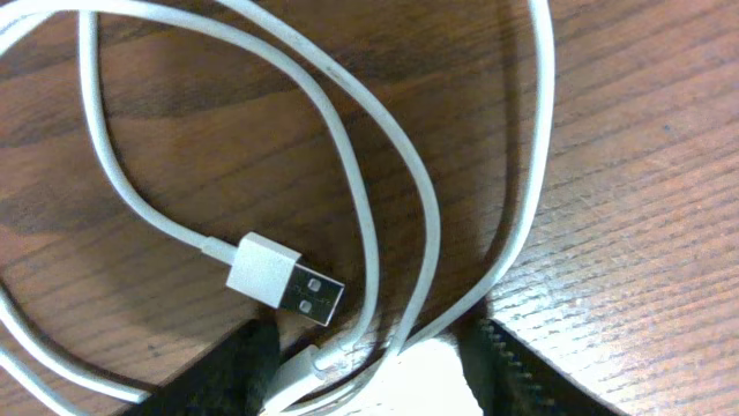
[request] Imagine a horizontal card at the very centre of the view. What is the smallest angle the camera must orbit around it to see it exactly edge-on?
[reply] 74°.
